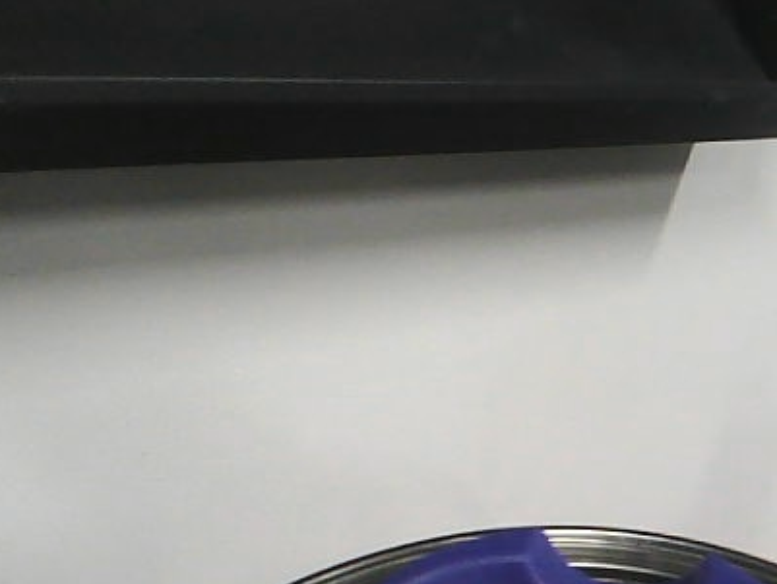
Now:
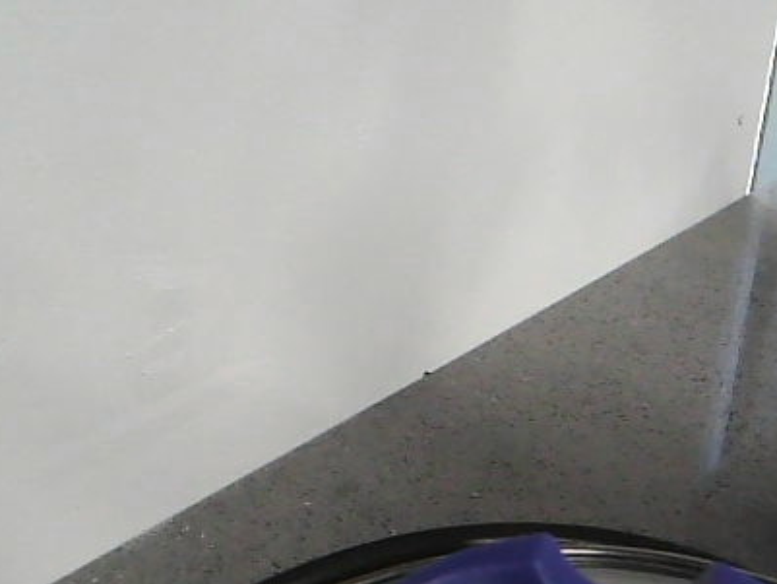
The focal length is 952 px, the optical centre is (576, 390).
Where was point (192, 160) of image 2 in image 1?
[542, 450]
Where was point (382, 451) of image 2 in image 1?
out of view
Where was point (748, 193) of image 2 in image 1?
out of view
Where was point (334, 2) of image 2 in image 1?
[652, 340]
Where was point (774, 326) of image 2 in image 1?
out of view
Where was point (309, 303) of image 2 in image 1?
hidden
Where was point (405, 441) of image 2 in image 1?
out of view
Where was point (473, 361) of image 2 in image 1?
out of view
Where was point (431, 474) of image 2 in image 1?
out of view
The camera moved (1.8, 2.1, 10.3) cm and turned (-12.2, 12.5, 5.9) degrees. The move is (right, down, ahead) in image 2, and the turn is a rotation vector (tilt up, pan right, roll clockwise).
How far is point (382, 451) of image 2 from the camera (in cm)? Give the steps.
Match in image 1: out of view, so can't triangulate
Depth by eye ≈ 43.7 cm
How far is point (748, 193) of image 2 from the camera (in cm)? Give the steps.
Match in image 1: out of view, so can't triangulate
Depth by eye ≈ 73.3 cm
